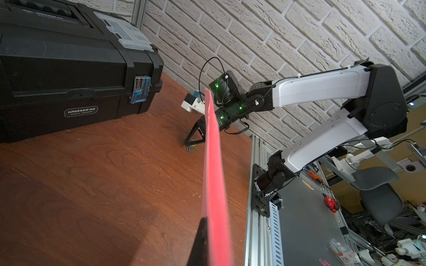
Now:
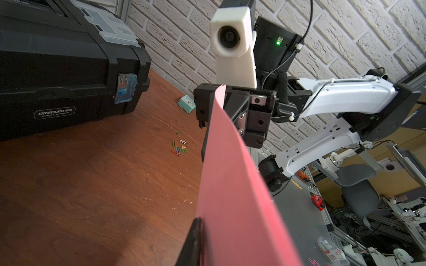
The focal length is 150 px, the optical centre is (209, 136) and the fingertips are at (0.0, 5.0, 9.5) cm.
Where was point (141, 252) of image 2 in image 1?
[154, 238]
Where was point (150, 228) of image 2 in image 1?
[161, 217]
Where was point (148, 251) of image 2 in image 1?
[160, 237]
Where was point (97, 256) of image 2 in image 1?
[115, 237]
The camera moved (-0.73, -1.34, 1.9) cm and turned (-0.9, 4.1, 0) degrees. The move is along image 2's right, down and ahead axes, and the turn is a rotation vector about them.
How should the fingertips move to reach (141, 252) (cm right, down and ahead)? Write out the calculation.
In image 1: (154, 238)
Lens distortion: small
With the camera's turn undone = (154, 238) rotated by (0.9, -4.1, 0) degrees = (142, 238)
Parallax in y = 238 - 252 = -14 px
Pixels from centre = 238 - 136 = 102 px
Depth = (focal length * move down - pixels from centre * move ahead) / parallax = (150 * (-1.34) - 102 * 1.9) / (-14) = (-201 - 193.8) / (-14) = -394.8 / (-14) = 28.2 cm
Right of the camera ≈ -12.8 cm
Down from the camera ≈ 20.5 cm
Offset = (right, down, depth) - fingertips = (-12.8, 20.5, 28.2) - (0.0, 5.0, 9.5) = (-12.8, 15.5, 18.7) cm
Between the fingers? no
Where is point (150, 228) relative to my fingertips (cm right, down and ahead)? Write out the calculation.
In image 1: (161, 217)
Lens distortion: small
With the camera's turn undone = (161, 217) rotated by (0.9, -4.1, 0) degrees = (149, 216)
Parallax in y = 216 - 228 = -12 px
Pixels from centre = 216 - 136 = 80 px
Depth = (focal length * move down - pixels from centre * move ahead) / parallax = (150 * (-1.34) - 80 * 1.9) / (-12) = (-201 - 152) / (-12) = -353 / (-12) = 29.4 cm
Right of the camera ≈ -11.7 cm
Down from the camera ≈ 16.9 cm
Offset = (right, down, depth) - fingertips = (-11.7, 16.9, 29.4) - (0.0, 5.0, 9.5) = (-11.7, 11.9, 19.9) cm
Between the fingers? no
